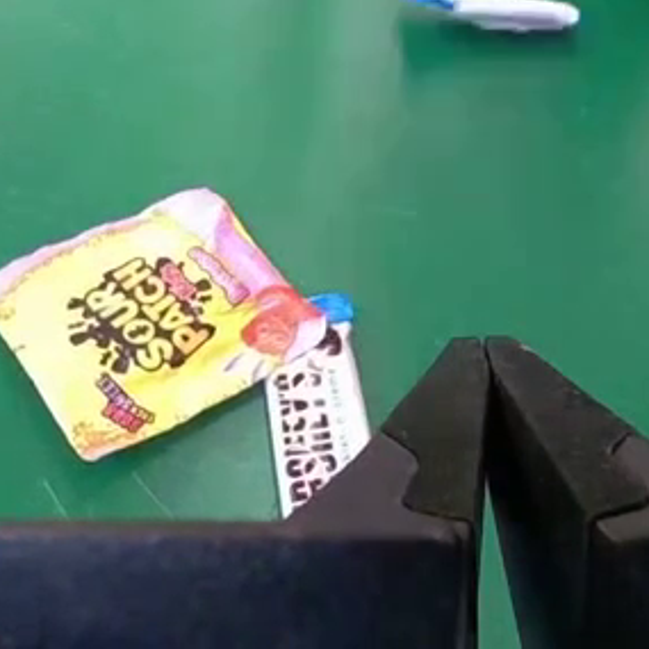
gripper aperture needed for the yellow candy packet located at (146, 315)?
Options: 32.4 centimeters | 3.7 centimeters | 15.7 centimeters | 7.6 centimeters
7.6 centimeters

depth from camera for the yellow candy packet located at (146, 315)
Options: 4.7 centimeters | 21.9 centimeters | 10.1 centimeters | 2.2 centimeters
21.9 centimeters

